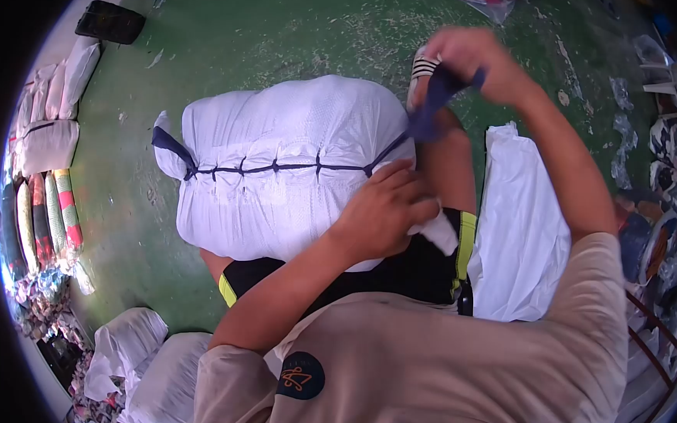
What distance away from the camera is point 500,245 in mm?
798

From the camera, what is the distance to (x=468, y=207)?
14.60 inches

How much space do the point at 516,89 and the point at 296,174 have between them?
0.292 meters

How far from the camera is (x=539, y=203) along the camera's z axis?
683 millimetres

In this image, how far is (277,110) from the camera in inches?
12.69

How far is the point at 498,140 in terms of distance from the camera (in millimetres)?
719

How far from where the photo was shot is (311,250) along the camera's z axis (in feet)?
0.900

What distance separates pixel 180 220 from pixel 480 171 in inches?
38.34

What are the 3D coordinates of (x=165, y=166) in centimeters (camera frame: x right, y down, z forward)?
(-32.4, -8.6, 35.0)

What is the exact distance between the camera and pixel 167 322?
140.5 centimetres

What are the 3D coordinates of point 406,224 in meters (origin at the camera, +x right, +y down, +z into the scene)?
(0.074, 0.014, 0.253)

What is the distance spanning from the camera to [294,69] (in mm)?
830

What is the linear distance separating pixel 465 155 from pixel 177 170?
1.722 ft

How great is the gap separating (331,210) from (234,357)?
229 millimetres

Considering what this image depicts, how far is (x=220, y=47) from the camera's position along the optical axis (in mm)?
847

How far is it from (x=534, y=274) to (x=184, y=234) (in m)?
1.207

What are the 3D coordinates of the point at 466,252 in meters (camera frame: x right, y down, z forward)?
(0.230, 0.073, 0.378)

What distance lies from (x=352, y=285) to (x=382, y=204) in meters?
0.807
